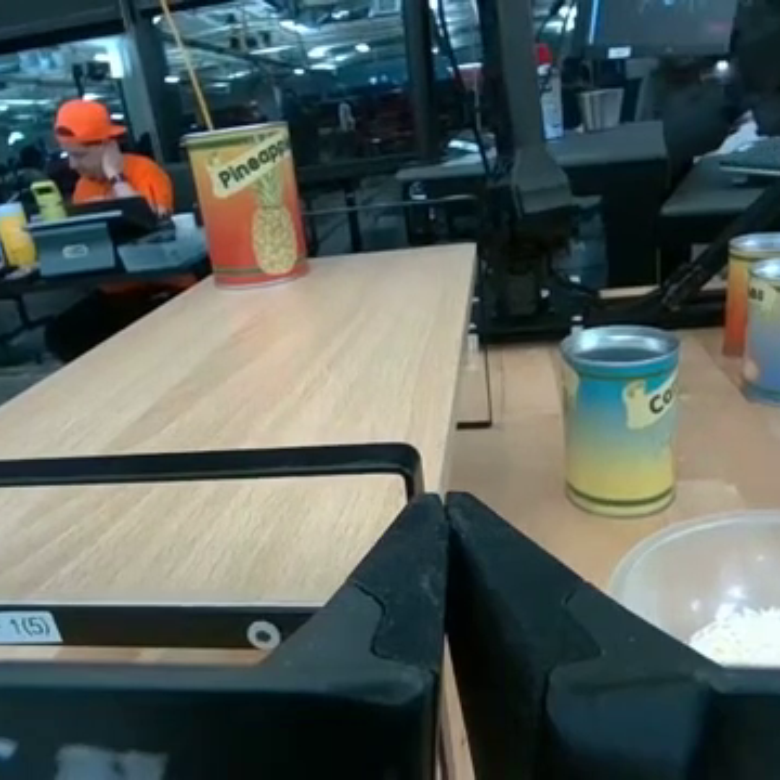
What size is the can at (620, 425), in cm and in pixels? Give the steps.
Physical size: about 11.6 cm
Edge pixels: (620, 326), (620, 516)
Size in pixels = 516 - 326 = 190 px
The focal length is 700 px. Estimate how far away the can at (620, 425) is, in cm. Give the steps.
Depth = focal length * physical size / size in pixels = 700 * 11.6 / 190 = 42.7 cm
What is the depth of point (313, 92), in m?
3.340
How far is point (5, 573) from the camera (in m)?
0.172
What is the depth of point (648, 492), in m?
0.422
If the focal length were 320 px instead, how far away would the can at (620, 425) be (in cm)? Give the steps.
Depth = focal length * physical size / size in pixels = 320 * 11.6 / 190 = 19.5 cm
